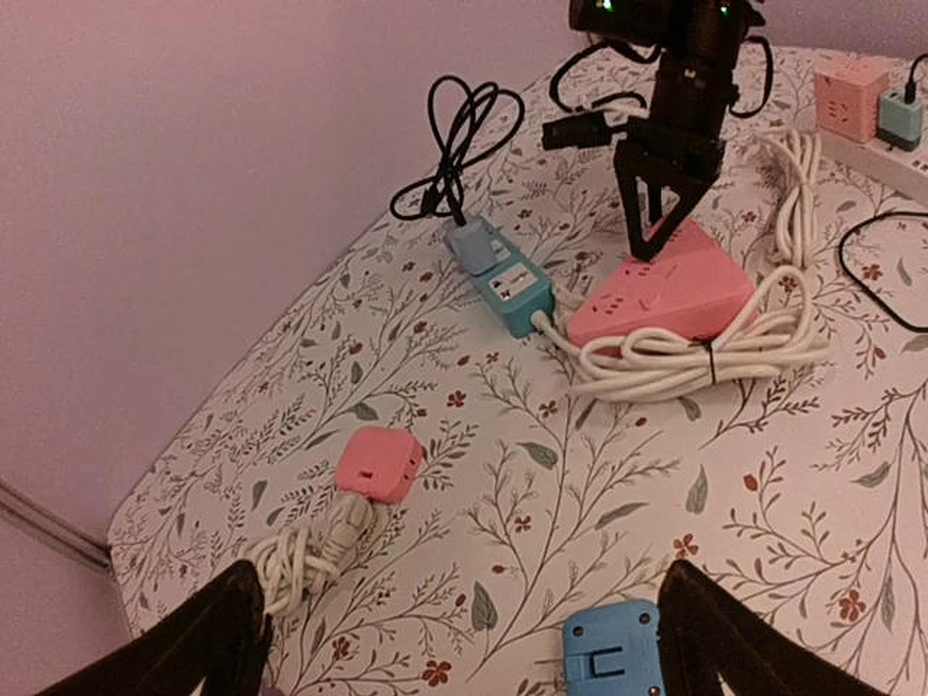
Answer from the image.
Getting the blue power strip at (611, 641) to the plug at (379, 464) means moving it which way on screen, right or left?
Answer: Left
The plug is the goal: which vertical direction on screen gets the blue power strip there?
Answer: Up
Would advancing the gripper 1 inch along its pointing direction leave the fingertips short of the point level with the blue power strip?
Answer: Yep
